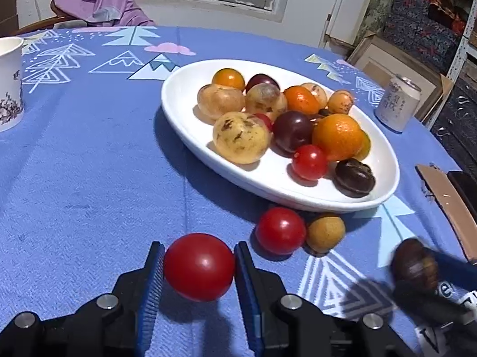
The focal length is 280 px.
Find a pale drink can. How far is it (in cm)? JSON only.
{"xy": [399, 102], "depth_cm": 34.9}
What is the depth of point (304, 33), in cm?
131.7
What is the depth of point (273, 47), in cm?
54.8
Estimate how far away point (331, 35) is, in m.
1.304
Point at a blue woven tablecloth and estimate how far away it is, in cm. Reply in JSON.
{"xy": [23, 201], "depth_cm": 17.2}
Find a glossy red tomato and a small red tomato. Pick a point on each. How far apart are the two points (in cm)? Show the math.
Glossy red tomato: at (199, 266), depth ~ 10.7 cm
Small red tomato: at (279, 231), depth ~ 16.5 cm
Difference across the image ~ 5.1 cm
Depth difference = 16.5 - 10.7 = 5.8 cm
Straight-line distance = sqrt(difference across the image**2 + depth difference**2) = sqrt(5.1**2 + 5.8**2) = 7.7 cm
